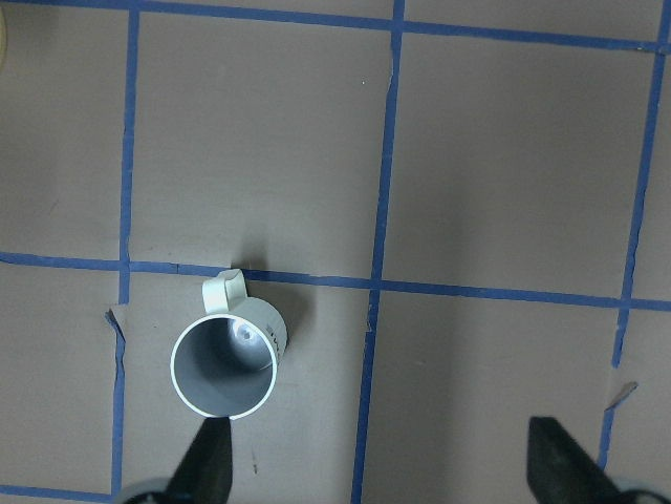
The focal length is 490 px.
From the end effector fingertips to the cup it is 33.3cm.
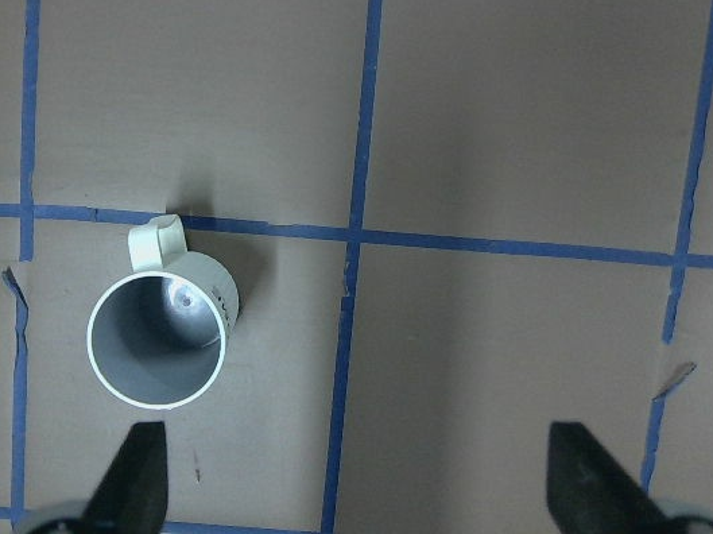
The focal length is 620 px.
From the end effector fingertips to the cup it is 32.5cm.
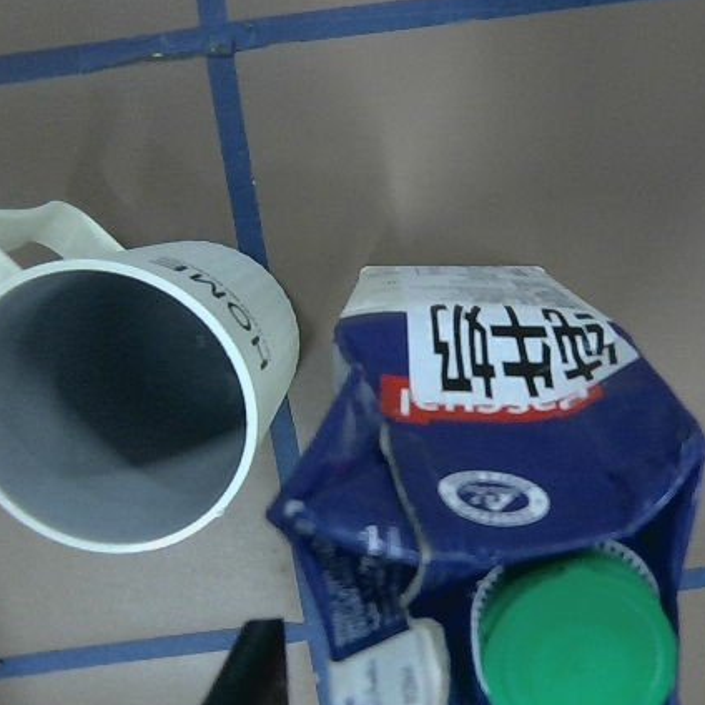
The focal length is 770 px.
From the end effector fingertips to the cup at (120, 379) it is 19.6cm.
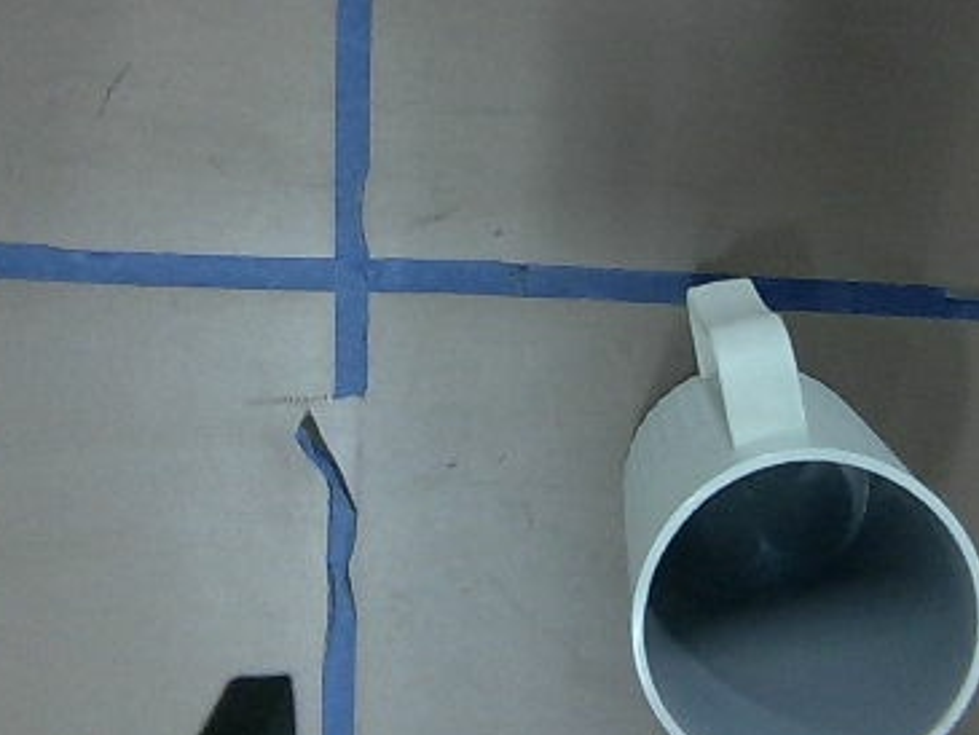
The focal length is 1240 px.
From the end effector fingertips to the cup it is 21.9cm.
